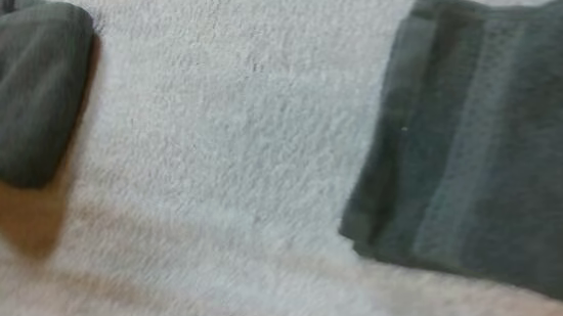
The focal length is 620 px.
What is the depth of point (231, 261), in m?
0.392
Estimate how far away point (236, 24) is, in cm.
41.8
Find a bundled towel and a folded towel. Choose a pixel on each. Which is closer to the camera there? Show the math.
Bundled towel: at (41, 88), depth ≈ 46.4 cm
Folded towel: at (502, 135), depth ≈ 32.2 cm
Depths: 32.2 < 46.4
Closer to the camera: folded towel
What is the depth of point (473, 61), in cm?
33.4
